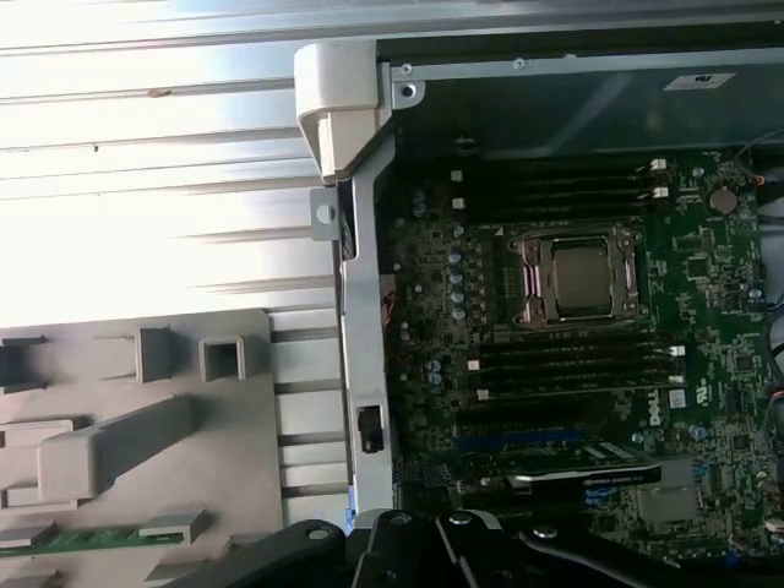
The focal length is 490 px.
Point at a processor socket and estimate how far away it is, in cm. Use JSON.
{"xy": [576, 276], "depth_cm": 35.5}
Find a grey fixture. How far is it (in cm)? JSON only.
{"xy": [161, 429], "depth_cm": 31.4}
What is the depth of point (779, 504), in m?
0.357
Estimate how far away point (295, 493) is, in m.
0.370
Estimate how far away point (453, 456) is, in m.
0.347
